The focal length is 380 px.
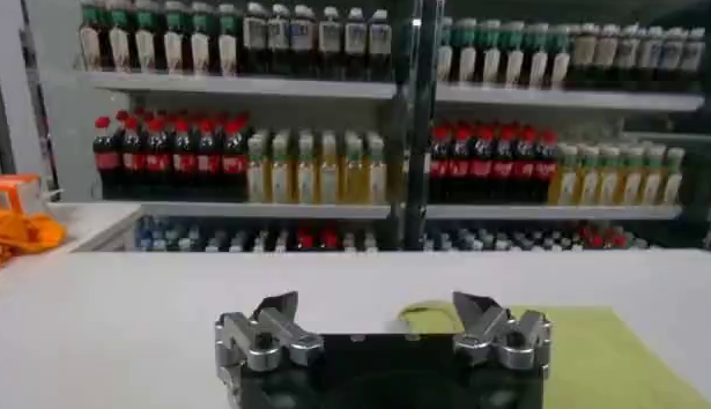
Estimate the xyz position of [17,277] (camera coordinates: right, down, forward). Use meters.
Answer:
(-0.467, 0.102, 0.522)

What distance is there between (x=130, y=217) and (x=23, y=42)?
23.55 inches

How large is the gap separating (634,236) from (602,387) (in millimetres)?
1306

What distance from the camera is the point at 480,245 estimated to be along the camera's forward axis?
4.060ft

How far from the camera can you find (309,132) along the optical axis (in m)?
1.261

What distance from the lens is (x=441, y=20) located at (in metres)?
0.980

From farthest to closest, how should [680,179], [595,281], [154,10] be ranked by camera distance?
[680,179]
[154,10]
[595,281]

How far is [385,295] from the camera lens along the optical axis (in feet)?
1.727

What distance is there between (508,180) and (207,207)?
92.5 centimetres

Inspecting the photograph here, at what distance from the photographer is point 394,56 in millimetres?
1114

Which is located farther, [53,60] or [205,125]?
[53,60]

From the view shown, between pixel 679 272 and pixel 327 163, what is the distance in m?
0.841

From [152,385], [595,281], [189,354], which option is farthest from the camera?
[595,281]

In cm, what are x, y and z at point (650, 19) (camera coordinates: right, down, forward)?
(107.7, -67.8, 138.9)

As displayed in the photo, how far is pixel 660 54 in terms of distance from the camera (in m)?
1.180

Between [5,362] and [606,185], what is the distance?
145.3 centimetres

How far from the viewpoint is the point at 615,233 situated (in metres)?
1.334

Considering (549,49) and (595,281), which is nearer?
(595,281)

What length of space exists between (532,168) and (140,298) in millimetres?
1121

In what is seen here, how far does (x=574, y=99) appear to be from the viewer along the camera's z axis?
46.13 inches

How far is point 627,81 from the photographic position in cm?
120.9

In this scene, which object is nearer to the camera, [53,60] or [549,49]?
[549,49]

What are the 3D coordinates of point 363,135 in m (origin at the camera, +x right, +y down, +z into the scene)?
(0.026, -0.225, 1.253)
